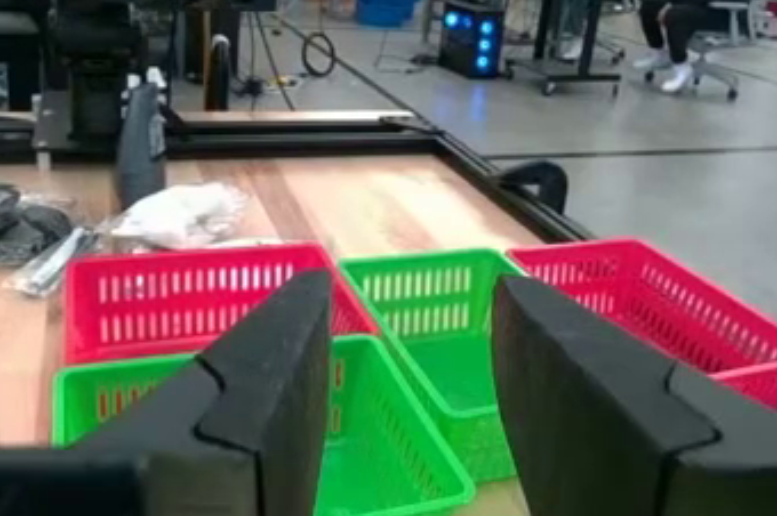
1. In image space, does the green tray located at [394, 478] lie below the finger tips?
Yes.
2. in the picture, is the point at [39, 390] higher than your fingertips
No.
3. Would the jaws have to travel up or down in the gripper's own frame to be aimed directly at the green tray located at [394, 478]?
Down.
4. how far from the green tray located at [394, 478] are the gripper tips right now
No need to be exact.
10 inches.
